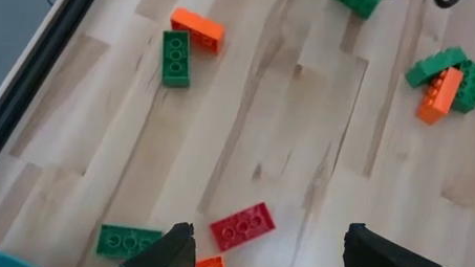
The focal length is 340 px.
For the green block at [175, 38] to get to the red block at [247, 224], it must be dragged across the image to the right.
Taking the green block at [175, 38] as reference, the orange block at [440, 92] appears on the right side in the photo.
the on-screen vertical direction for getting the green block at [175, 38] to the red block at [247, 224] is down
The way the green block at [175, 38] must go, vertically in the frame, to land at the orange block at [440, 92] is down.
